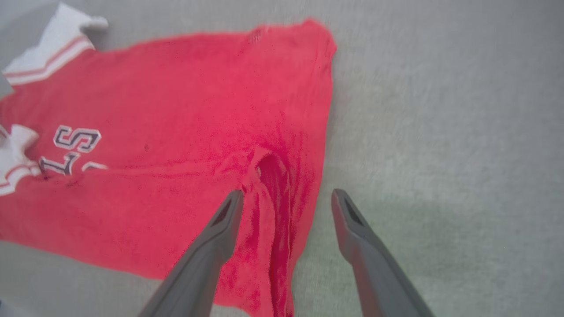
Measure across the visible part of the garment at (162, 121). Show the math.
True size ≈ 23.1 cm
Edge pixels: (144, 276), (172, 37)
Size in pixels = √((172 − 144)² + (276 − 37)²) = 241 px
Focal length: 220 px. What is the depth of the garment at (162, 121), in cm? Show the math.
Distance from the camera = focal length × true size ÷ size in pixels = 220 × 23.1 ÷ 241 = 21.1 cm
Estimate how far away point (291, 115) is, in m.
0.164
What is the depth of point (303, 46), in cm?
18.1
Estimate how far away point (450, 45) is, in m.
0.168
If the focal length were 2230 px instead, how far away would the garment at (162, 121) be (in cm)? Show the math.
Distance from the camera = focal length × true size ÷ size in pixels = 2230 × 23.1 ÷ 241 = 213.7 cm
